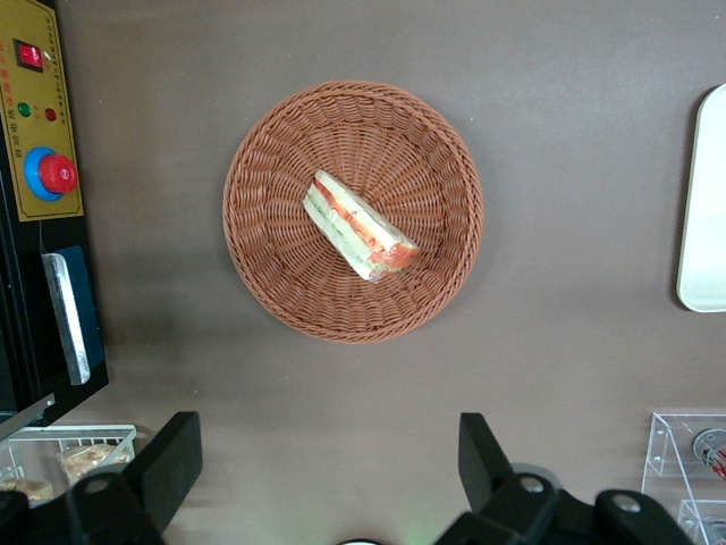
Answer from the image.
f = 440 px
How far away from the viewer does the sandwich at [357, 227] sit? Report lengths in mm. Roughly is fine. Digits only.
451
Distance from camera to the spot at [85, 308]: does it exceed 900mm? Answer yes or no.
No.
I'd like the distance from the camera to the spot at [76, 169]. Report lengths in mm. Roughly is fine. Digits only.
527
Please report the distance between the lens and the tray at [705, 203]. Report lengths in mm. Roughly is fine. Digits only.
509
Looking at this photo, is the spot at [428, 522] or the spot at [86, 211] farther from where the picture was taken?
spot at [428, 522]
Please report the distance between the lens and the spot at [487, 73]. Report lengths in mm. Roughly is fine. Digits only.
492
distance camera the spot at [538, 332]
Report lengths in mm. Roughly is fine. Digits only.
568
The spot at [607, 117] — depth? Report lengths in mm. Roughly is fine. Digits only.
496
